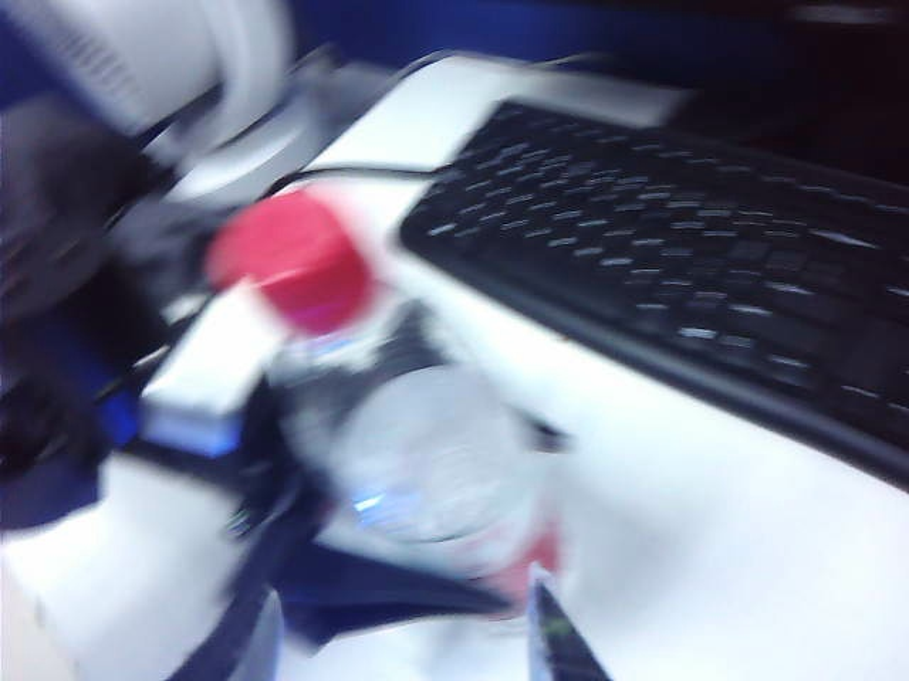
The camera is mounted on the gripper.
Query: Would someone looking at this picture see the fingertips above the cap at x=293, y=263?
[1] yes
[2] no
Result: [2]
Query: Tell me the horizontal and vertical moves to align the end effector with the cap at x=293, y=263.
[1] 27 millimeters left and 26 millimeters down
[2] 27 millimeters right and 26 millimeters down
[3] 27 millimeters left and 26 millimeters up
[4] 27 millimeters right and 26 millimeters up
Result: [3]
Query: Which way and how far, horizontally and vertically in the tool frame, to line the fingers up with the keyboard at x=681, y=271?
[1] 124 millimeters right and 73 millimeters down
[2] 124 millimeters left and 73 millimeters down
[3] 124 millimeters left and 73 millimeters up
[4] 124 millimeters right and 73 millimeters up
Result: [1]
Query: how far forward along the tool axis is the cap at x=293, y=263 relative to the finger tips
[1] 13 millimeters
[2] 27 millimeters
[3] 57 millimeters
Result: [3]
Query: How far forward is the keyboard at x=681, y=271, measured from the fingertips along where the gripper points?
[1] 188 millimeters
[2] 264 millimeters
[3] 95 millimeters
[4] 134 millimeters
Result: [2]
